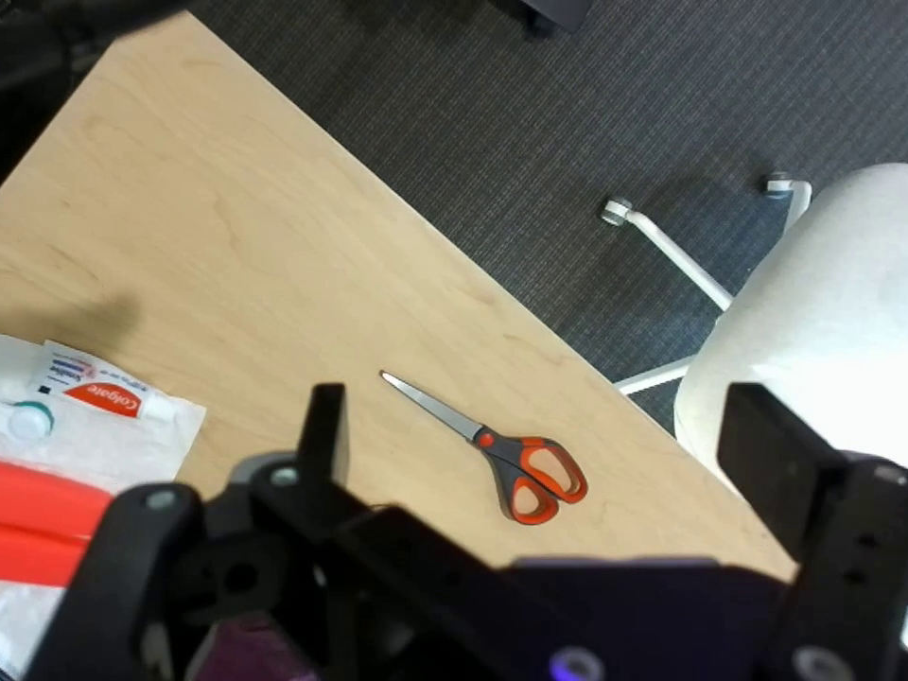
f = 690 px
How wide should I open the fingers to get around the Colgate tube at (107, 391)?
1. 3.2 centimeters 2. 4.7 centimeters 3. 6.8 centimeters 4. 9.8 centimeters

1.

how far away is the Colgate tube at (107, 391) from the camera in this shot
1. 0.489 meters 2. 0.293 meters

1.

